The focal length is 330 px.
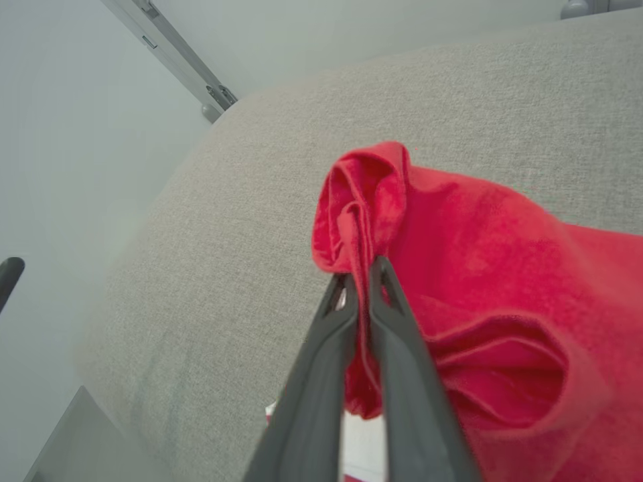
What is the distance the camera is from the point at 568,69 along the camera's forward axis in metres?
0.227

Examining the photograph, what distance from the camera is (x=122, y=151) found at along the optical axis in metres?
0.913

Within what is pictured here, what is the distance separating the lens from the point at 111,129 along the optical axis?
0.887 meters

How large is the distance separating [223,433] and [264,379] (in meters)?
0.050

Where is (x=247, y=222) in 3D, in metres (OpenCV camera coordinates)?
(-0.074, -0.019, 0.336)

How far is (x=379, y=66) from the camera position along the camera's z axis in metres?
0.388

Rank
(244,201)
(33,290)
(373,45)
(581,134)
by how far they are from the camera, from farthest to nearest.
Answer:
(33,290) > (373,45) > (244,201) > (581,134)

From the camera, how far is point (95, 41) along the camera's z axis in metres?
0.838

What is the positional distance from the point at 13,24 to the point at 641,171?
1.027 meters

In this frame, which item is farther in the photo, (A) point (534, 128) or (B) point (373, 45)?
(B) point (373, 45)

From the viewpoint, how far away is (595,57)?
0.726 feet

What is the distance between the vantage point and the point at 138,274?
1.357 feet

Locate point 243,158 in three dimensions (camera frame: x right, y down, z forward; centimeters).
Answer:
(-9.7, -10.2, 41.7)

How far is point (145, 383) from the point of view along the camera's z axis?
0.315 meters

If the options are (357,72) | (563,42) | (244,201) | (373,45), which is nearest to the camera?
(563,42)

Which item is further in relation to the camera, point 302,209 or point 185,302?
point 185,302

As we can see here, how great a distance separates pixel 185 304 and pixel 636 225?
0.346m

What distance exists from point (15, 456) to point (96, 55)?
3.158 ft

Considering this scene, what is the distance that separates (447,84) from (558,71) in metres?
0.090

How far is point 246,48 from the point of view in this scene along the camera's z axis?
3.023 feet

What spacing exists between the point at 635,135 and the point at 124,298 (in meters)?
0.489

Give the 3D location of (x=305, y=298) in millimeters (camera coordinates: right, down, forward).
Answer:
(-12, 43, 246)
